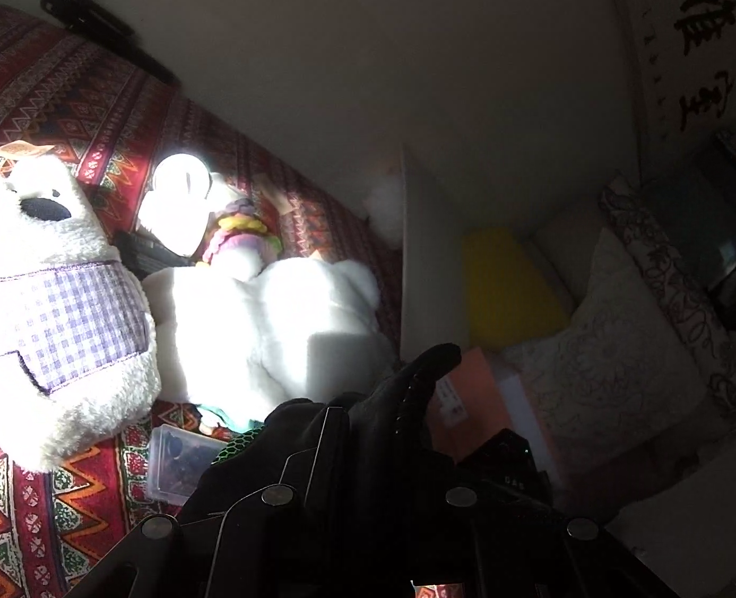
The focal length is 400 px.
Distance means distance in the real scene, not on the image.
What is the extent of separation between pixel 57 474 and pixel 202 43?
65.7 centimetres

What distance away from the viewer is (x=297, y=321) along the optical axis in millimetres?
298

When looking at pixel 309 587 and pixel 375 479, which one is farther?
pixel 375 479

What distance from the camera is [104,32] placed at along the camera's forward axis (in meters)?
0.416

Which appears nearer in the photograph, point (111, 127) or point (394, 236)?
point (111, 127)

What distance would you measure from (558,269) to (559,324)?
193 mm

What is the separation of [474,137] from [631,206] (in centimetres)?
56.5

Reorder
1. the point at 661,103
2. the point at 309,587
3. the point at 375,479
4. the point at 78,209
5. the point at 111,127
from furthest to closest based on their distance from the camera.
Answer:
the point at 661,103, the point at 111,127, the point at 78,209, the point at 375,479, the point at 309,587

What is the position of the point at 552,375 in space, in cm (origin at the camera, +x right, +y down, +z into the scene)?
(48.5, 19.8, 95.7)

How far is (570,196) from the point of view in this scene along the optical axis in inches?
44.22

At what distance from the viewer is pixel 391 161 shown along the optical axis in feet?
2.853

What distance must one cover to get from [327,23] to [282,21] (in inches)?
3.14

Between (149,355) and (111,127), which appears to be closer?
(149,355)

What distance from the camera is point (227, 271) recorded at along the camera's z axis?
33.7 centimetres

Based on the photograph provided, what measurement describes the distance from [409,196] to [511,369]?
0.410 meters

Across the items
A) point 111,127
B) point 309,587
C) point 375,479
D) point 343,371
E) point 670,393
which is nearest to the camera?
point 309,587

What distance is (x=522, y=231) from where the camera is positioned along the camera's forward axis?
119.5cm

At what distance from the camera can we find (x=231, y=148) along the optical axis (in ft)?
1.827

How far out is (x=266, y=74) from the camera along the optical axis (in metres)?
0.622

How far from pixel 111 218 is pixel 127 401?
207mm

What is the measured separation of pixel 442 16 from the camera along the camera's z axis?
610 millimetres

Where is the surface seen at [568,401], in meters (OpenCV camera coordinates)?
(0.510, 0.258, 0.901)

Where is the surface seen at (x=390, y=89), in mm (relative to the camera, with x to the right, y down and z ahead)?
(44, -422, 724)
